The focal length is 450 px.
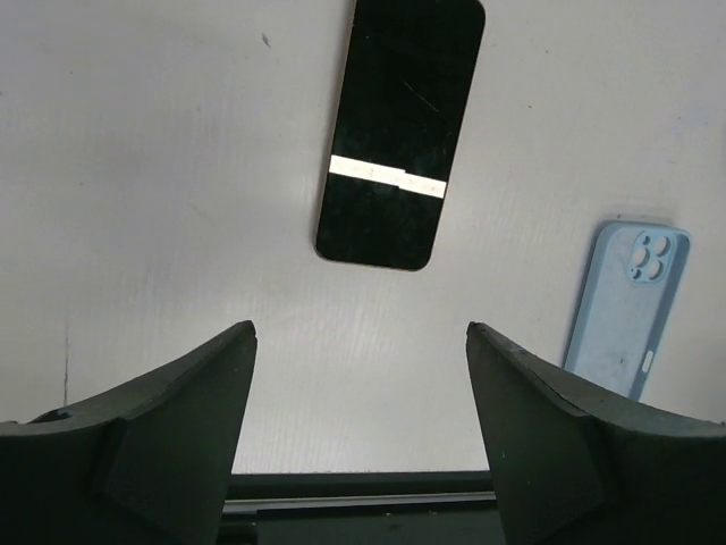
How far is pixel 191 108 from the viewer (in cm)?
23.3

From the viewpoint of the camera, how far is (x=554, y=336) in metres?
0.346

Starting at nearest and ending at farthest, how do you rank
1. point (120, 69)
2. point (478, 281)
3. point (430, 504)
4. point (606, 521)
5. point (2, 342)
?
point (606, 521)
point (120, 69)
point (2, 342)
point (478, 281)
point (430, 504)

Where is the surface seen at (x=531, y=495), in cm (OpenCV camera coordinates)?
(3.5, 4.5, 9.3)

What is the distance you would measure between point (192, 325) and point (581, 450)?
0.239m

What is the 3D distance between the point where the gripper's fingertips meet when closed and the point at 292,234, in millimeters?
132

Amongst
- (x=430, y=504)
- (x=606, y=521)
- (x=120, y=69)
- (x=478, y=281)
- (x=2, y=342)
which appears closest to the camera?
(x=606, y=521)

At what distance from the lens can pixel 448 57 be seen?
0.256 metres

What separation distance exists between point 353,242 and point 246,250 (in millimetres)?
64

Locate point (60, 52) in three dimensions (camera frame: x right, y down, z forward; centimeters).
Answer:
(-14.7, -10.9, 21.1)

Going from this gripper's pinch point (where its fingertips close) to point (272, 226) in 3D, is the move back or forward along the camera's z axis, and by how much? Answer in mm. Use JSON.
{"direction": "forward", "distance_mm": 113}

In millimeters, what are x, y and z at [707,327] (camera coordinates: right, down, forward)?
(303, 42, 391)

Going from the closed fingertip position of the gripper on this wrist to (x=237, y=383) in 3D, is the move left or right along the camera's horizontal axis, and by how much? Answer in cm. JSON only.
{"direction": "left", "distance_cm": 3.5}

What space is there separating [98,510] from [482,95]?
0.917 feet

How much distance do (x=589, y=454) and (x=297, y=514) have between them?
12.14 inches

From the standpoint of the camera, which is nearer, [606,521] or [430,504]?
[606,521]

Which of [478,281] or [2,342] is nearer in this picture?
[2,342]

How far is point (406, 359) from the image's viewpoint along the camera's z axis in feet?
1.030

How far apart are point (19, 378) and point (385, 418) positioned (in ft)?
0.744

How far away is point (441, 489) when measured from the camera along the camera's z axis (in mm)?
359

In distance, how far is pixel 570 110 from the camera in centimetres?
29.3

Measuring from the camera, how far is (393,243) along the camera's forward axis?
28.1cm

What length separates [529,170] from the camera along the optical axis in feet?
0.978

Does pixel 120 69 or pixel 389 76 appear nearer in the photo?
pixel 120 69

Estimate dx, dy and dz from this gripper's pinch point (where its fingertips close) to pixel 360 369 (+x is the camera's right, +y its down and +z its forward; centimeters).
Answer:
(-0.2, 4.4, 15.7)

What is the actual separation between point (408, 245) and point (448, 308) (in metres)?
0.058

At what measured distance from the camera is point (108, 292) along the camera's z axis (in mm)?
248
